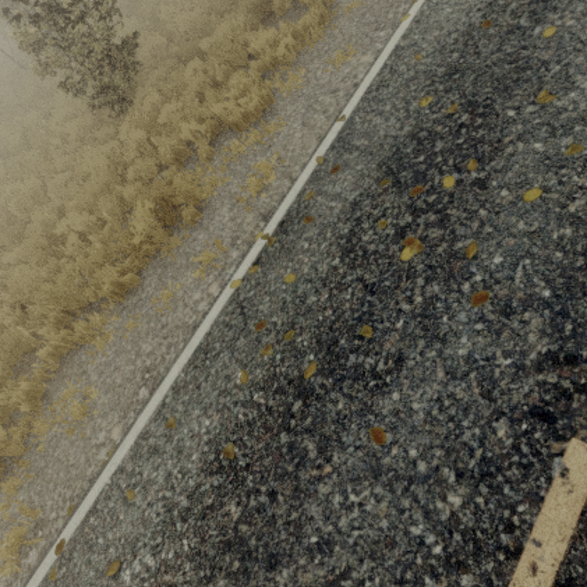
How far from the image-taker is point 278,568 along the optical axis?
3394mm

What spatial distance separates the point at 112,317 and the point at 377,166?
13.9ft

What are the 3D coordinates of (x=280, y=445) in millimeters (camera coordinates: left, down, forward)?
(106, 1257, 3854)

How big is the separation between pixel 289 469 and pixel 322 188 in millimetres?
3042

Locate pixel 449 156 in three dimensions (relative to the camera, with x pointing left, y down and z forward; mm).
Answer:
(-1551, -1372, 4354)

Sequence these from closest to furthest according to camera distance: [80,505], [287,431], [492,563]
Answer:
[492,563] < [287,431] < [80,505]

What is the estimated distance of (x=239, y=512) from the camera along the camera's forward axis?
12.4 ft

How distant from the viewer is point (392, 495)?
321 cm

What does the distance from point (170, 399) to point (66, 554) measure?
1.74 m

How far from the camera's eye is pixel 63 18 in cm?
767

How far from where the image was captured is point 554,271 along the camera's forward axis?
333 centimetres

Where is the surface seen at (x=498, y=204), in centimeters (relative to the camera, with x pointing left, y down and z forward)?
(-177, -78, 382)

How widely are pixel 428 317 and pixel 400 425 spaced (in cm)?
89

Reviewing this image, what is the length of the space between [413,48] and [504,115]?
201cm

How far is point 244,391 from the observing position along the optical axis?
434cm

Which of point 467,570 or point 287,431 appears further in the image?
point 287,431

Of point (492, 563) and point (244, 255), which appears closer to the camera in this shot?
point (492, 563)

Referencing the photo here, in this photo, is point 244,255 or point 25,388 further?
point 25,388

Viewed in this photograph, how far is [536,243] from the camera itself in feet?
11.5

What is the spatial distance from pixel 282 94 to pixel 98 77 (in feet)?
13.4

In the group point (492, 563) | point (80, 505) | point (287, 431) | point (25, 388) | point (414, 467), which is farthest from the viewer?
point (25, 388)

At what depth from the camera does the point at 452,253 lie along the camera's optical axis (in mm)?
3834

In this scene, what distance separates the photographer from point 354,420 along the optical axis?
3.60 m
